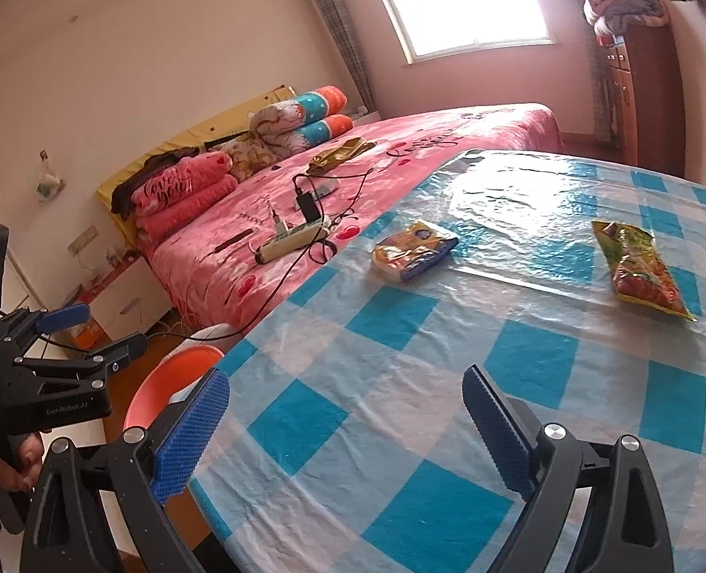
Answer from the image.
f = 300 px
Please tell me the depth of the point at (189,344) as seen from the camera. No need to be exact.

approx. 52 cm

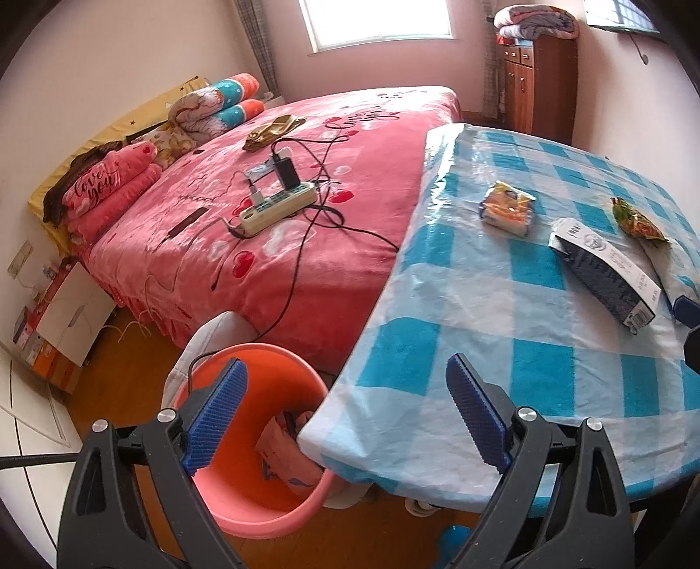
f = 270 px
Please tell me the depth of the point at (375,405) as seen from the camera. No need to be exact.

approx. 16 cm

